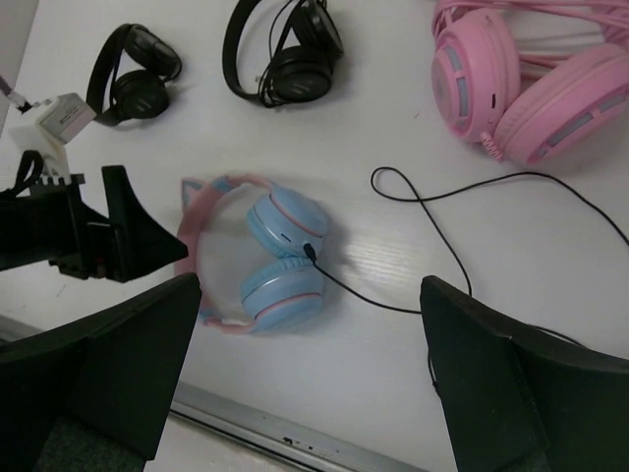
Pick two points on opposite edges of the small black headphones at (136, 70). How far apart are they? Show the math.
True span ≈ 13.2 cm
Endpoints: (117, 124), (150, 32)
Span in the image = √((150 - 117)² + (124 - 32)²) = 98 px
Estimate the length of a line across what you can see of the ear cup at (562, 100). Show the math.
True span ≈ 5.3 cm
Endpoints: (546, 76), (585, 135)
Span in the image = √((585 - 546)² + (135 - 76)²) = 71 px
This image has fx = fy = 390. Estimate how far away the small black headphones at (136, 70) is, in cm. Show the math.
Distance = focal length × true span / span in the image = 390 × 13.2 / 98 = 52.5 cm
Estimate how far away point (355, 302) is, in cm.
40.0
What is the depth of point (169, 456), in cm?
44.4
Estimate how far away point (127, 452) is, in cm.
9.6
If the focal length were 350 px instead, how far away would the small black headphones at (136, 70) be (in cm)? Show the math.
Distance = focal length × true span / span in the image = 350 × 13.2 / 98 = 47.1 cm
